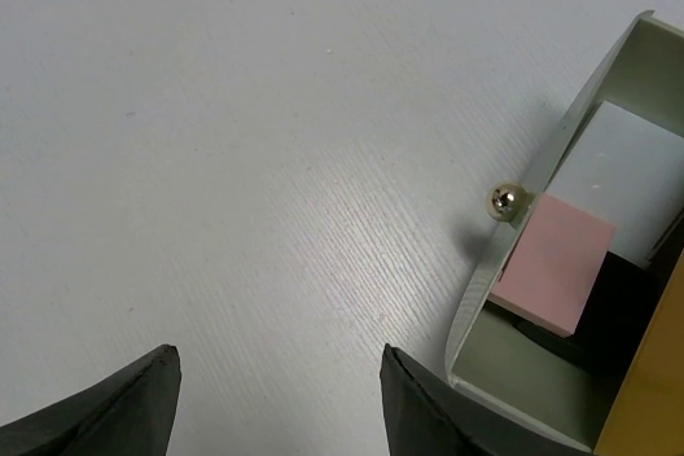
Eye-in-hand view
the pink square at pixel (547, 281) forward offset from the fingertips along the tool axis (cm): 11
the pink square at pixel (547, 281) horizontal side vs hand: right
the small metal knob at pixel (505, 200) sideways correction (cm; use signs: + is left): -12
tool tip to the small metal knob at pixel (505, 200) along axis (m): 0.14
